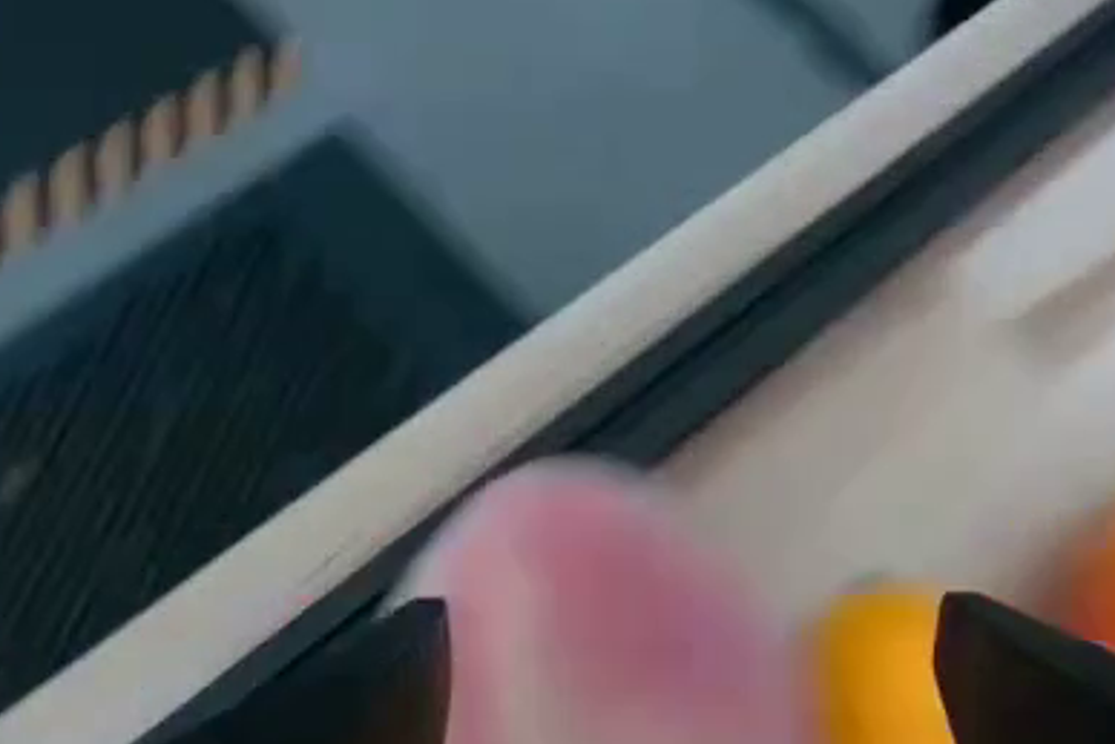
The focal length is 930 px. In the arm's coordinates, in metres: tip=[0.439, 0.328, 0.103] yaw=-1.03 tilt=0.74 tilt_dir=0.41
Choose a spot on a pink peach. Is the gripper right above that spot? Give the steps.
Pink peach: at (602, 705)
Where the gripper would land: (663, 674)
Error right in the image ≈ -0.009 m
Error up in the image ≈ -0.004 m
Image right, in the arm's axes = (cos(yaw), sin(yaw)) = (cos(-1.03), sin(-1.03)) = (0.515, -0.857)
Image up, in the arm's axes = (-sin(yaw), cos(yaw)) = (0.857, 0.515)
Move = error right * image right + error up * image up = -0.009 * (0.515, -0.857) + (-0.004) * (0.857, 0.515) = (-0.008, 0.006) m
New position = tip + move = (0.439, 0.328) + (-0.008, 0.006) = (0.431, 0.334) m
Length of the move = sqrt((-0.008)^2 + 0.006^2) = 0.010 m
Lined up (within 0.02 m)? 0.010 < 0.02, so yes
